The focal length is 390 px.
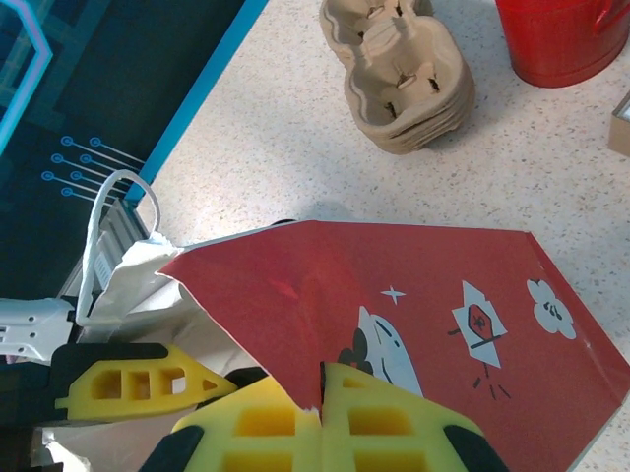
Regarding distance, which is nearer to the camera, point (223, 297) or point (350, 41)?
point (223, 297)

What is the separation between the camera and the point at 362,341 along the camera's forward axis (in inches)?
4.44

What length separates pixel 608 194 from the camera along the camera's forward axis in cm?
30.7

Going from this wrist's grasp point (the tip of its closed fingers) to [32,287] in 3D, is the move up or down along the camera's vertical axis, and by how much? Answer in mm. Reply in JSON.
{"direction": "down", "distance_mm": 62}

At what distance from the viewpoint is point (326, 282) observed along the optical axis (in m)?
0.12

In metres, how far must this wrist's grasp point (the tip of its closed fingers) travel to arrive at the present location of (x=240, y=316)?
0.03

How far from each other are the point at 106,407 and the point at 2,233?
28.82 inches

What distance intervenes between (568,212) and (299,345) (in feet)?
1.06

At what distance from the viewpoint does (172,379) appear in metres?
0.15

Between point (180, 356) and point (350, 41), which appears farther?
point (350, 41)

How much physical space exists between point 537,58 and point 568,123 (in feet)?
0.21

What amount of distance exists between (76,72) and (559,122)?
0.67 m

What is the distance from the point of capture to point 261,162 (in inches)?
21.63

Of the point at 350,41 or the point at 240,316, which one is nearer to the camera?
the point at 240,316

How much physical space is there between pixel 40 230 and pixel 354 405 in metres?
0.83

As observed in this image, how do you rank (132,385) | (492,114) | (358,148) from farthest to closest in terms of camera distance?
(358,148)
(492,114)
(132,385)

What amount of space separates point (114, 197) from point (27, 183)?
0.14m

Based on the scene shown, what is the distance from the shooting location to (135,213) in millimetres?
726

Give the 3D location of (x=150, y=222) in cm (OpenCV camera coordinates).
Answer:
(-29.6, -3.1, 68.4)

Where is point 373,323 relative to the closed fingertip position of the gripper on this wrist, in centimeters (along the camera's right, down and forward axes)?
(1.7, -0.8, 2.9)

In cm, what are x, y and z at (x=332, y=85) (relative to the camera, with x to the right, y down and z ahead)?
(2.1, -20.5, 50.7)

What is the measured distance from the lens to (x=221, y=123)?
624 millimetres

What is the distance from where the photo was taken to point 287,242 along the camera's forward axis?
115mm

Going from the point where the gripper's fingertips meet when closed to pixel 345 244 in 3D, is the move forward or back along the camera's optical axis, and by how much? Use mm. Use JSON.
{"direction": "forward", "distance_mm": 42}

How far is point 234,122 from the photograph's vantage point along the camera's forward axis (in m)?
0.61

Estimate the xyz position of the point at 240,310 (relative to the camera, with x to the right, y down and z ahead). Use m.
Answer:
(-0.017, 0.015, 0.085)

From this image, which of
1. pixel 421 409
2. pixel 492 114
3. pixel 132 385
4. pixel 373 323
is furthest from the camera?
pixel 492 114
